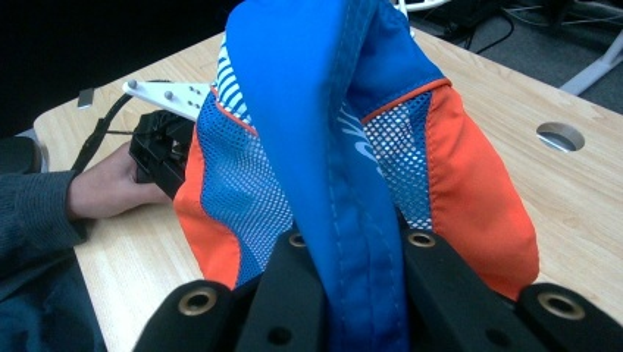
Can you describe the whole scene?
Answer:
Black gripper fingers with metal-ringed holes hold up a blue and orange fabric item with mesh panels above a light wooden table. On the left, a person in a dark sleeve has a hand on a black device. A dark carpeted floor shows beyond the table.
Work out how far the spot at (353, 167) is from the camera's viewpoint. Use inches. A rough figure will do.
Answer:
3 in.
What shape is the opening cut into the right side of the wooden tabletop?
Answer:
The opening is round.
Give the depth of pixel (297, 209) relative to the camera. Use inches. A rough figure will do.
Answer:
3 in.
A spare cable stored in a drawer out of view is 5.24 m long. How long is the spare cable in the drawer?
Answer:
5.24 m
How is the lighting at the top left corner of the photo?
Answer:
Very dark, almost black
